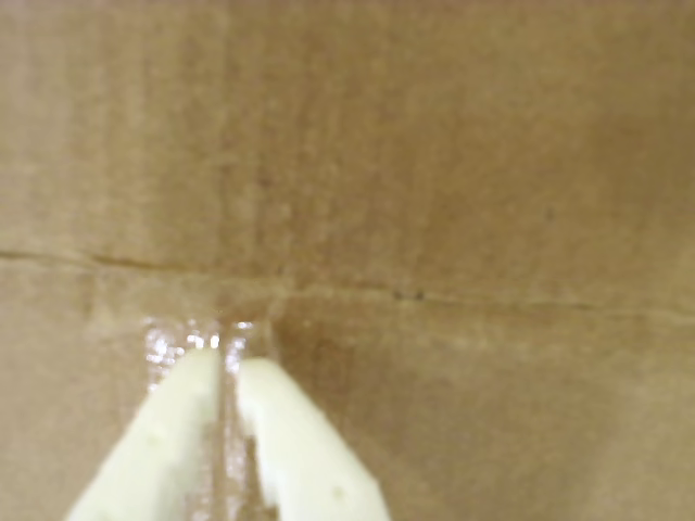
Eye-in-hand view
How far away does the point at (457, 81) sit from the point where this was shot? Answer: Estimated at 4.1 inches.
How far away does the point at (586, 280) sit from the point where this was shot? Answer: Estimated at 4.5 inches.
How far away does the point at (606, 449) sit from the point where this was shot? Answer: Estimated at 4.9 inches.
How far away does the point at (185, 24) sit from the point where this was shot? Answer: Estimated at 3.9 inches.
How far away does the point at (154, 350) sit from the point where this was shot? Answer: Estimated at 4.4 inches.
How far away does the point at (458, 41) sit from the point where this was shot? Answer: Estimated at 4.0 inches.
